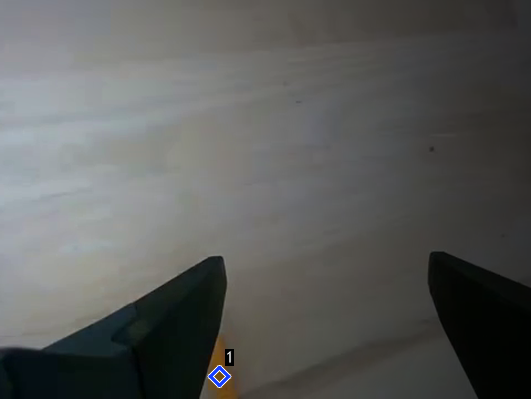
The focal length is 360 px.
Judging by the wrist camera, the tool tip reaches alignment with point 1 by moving down.
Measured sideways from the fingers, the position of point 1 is 3.8cm left.
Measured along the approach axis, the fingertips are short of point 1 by 1.2cm.
